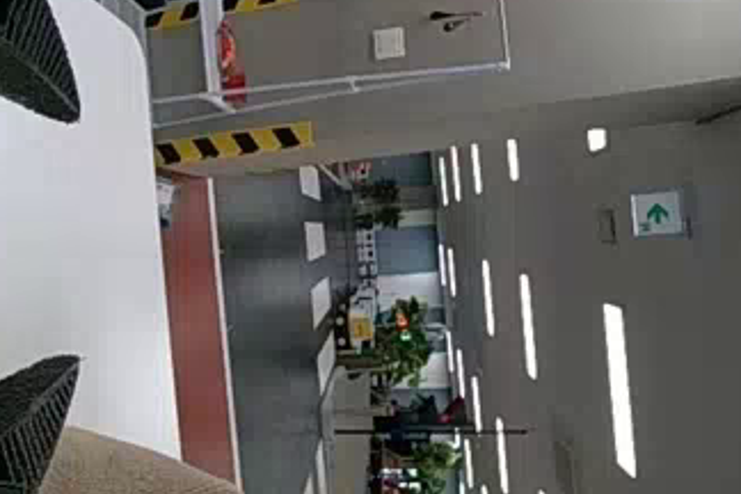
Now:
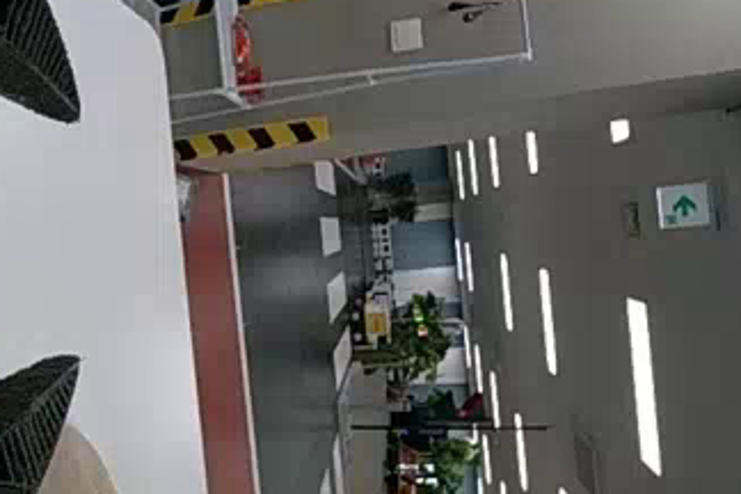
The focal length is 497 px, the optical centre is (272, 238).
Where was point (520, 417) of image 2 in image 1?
[501, 421]
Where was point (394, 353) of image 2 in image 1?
[378, 358]
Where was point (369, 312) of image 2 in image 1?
[353, 316]
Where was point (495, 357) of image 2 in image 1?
[476, 362]
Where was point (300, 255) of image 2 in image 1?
[284, 259]
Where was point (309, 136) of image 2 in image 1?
[293, 141]
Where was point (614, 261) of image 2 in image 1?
[591, 267]
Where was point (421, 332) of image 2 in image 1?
[405, 337]
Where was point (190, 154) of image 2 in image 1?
[174, 158]
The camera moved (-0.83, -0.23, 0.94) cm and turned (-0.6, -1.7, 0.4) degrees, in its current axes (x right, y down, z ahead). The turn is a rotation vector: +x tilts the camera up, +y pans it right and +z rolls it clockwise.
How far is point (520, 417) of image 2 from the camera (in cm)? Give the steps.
Same point in image 1: (501, 421)
Lens distortion: small
Corrected for the turn = (501, 421) rotated by (0.6, 1.7, -0.4) degrees = (519, 416)
Shift in x = 519 - 520 = -1 px, too small to triangulate
Depth by eye ≈ 799.1 cm
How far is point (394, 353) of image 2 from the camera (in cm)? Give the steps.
Same point in image 1: (378, 358)
Lens distortion: small
Corrected for the turn = (378, 358) rotated by (0.6, 1.7, -0.4) degrees = (394, 353)
Shift in x = 394 - 394 = 0 px, too small to triangulate
Depth by eye ≈ 886.3 cm
